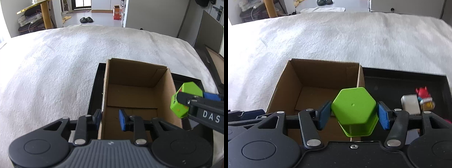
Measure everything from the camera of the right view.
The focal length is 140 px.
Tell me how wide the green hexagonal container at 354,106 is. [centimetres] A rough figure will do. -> 4 cm.
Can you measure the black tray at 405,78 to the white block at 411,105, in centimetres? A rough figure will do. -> 8 cm.
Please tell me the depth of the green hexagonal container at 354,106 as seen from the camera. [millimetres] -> 126 mm.
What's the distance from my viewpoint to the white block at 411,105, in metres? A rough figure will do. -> 0.27 m.
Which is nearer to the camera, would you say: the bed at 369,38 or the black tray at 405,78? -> The black tray.
